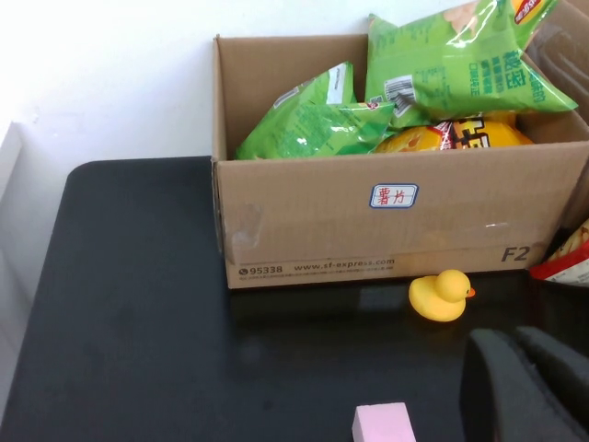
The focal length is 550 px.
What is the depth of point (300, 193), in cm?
43.8
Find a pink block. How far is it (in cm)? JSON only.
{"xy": [383, 423], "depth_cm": 40.0}
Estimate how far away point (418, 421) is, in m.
0.429
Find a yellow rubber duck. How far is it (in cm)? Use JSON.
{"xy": [438, 296], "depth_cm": 49.8}
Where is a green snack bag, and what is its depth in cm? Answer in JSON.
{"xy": [451, 64], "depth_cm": 47.5}
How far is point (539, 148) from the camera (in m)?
0.431
